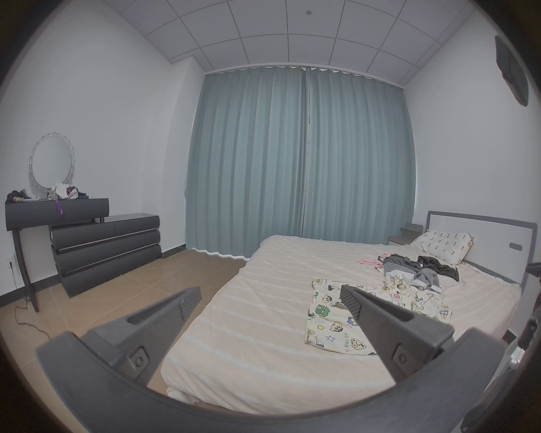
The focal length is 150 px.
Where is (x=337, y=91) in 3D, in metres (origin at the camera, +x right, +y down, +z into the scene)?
(0.965, -1.789, 1.571)

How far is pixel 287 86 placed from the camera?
1.636 metres

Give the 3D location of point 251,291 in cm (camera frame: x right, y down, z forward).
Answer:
(-7.6, 30.9, 56.5)

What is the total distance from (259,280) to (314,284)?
260 mm

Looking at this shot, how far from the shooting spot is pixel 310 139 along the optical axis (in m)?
1.684

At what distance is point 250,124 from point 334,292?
2.059m

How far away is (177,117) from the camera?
150.3 centimetres

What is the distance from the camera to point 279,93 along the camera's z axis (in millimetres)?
1666

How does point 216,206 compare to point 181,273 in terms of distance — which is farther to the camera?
point 216,206

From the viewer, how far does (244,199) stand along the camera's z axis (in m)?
1.892

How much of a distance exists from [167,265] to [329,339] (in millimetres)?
1824

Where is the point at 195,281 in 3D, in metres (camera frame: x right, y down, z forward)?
(-0.727, 0.638, 1.272)

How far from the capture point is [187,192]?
6.383 ft

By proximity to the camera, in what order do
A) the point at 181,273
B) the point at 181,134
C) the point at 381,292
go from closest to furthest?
the point at 381,292 < the point at 181,273 < the point at 181,134

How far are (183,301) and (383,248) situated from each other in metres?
1.746

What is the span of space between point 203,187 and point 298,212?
135.0 cm

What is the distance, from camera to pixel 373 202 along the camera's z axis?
1669 millimetres

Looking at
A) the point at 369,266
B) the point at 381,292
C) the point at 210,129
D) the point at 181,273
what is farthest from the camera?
the point at 210,129

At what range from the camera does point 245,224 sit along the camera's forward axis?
6.331ft

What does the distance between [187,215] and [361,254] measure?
2216mm

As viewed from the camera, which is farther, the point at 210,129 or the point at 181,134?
the point at 210,129

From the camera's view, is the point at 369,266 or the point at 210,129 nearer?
the point at 369,266

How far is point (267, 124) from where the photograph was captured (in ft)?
5.722
